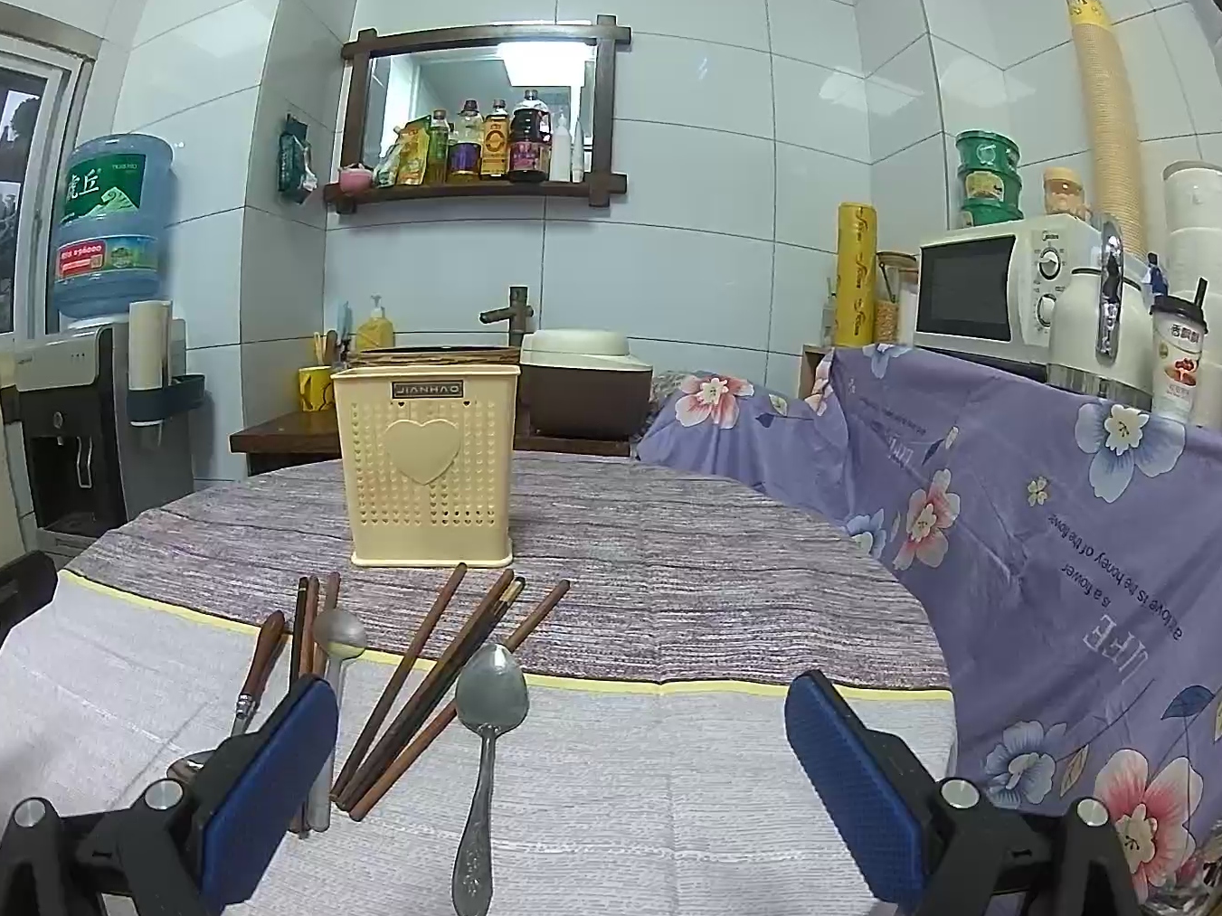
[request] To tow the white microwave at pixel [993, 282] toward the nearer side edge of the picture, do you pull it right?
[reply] yes
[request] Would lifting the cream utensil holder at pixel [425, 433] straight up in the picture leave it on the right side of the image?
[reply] no
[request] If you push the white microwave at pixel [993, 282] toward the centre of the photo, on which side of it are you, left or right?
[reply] right
